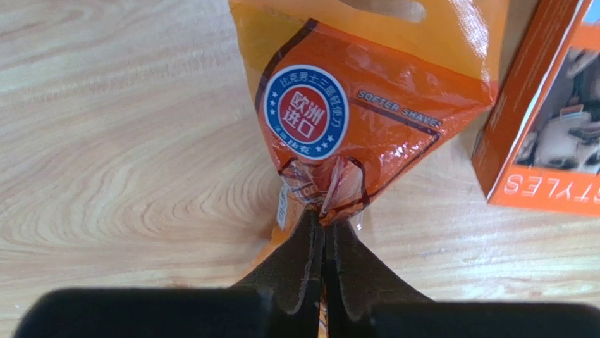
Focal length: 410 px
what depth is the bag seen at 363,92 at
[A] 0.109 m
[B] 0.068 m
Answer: A
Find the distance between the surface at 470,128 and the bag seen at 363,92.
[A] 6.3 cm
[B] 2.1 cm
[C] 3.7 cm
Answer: A
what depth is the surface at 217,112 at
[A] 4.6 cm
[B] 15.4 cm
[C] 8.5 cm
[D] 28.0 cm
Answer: B
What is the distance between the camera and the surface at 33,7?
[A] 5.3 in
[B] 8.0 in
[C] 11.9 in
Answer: A
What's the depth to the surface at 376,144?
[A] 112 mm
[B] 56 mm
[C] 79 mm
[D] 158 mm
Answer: A
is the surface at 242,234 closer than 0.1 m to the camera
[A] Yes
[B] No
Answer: B
